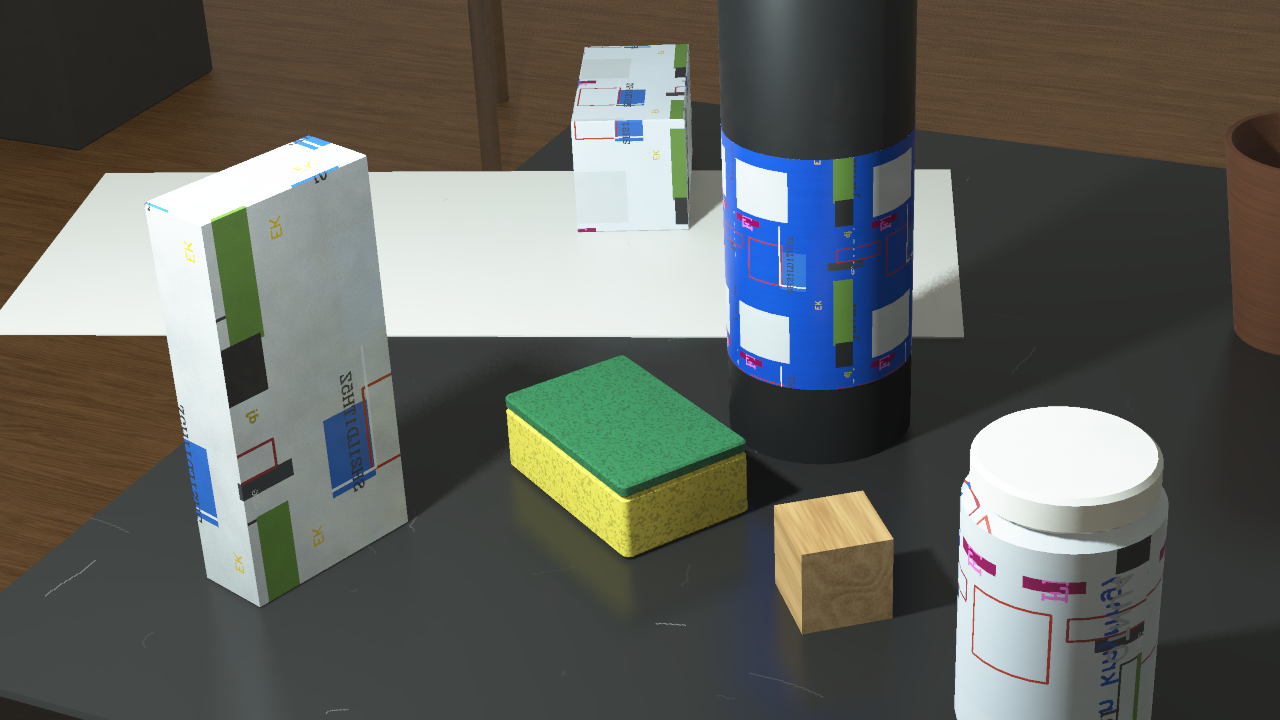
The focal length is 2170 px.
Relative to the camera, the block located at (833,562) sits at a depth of 88.6 cm.
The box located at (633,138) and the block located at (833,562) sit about 40.6 cm from each other.
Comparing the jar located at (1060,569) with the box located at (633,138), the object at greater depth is the box.
